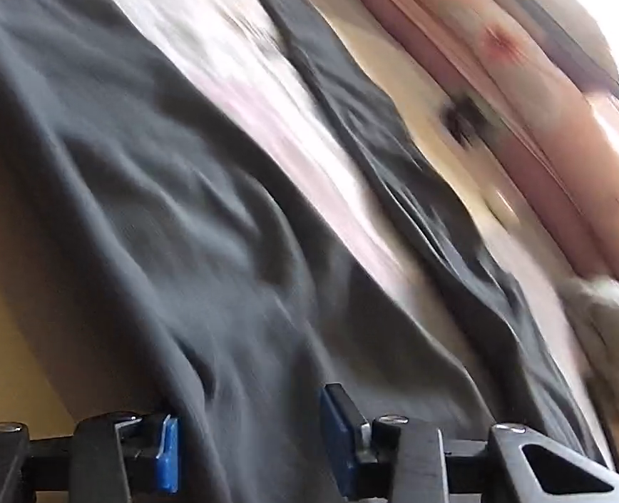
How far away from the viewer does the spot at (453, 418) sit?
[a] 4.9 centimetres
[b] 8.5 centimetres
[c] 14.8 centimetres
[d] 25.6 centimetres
d
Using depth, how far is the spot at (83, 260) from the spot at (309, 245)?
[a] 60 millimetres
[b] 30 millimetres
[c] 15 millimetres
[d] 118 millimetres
d
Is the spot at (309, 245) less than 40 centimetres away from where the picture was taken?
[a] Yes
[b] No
a
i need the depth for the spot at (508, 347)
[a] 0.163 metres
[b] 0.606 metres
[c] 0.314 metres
c
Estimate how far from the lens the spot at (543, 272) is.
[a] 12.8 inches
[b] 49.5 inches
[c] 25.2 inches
c
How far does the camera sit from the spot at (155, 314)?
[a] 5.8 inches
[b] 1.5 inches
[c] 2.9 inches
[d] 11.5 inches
a
